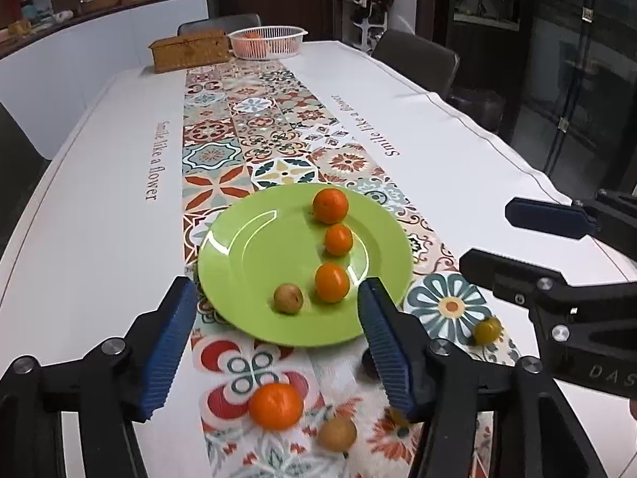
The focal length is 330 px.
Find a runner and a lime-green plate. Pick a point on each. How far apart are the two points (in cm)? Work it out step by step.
Runner: at (227, 135), depth ≈ 58.6 cm
Lime-green plate: at (260, 243), depth ≈ 36.3 cm
Gap in the image plane ≈ 17.8 cm
Depth gap = 58.6 - 36.3 = 22.3 cm
Total distance = √(gap in the image plane² + depth gap²) = √(17.8² + 22.3²) = 28.5 cm
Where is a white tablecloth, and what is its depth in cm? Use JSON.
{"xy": [94, 210], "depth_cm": 43.6}
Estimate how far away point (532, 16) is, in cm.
95.3
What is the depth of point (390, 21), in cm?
198.2
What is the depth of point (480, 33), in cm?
179.3
